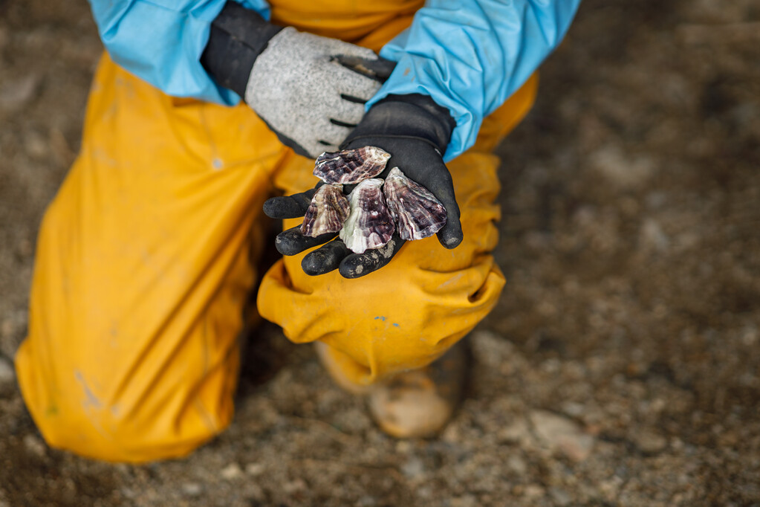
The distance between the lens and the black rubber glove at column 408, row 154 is 0.704 m.
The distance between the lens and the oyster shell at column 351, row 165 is 0.683 m.
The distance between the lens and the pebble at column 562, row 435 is 0.890 m.
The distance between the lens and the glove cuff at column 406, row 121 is 0.728 m.
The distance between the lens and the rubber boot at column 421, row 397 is 0.893 m.
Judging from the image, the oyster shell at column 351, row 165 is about 0.067 m long.
